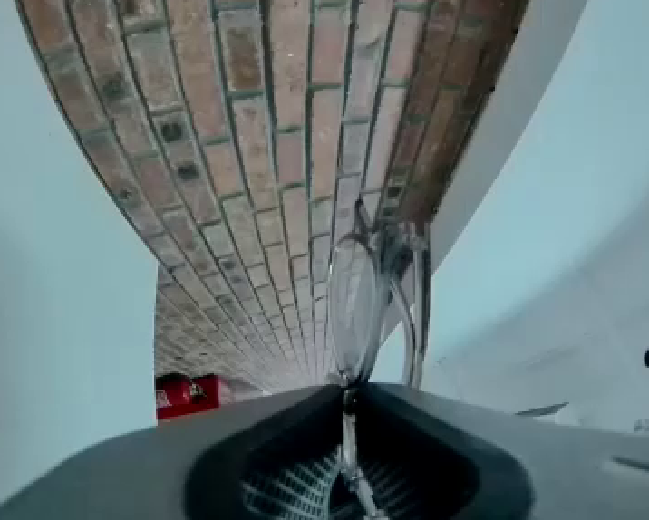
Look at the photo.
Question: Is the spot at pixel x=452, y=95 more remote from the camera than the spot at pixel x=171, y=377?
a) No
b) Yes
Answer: a)

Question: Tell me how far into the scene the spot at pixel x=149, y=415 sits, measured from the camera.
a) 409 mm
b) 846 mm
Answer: a)

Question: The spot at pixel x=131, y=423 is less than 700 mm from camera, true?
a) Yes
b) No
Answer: a)

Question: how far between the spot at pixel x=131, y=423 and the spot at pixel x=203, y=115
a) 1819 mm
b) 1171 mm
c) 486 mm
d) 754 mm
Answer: c)

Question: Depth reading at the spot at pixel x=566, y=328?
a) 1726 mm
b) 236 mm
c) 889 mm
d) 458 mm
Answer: a)

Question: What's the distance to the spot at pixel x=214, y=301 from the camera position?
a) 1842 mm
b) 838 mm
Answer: b)

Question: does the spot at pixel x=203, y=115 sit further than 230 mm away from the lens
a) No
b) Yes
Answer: b)

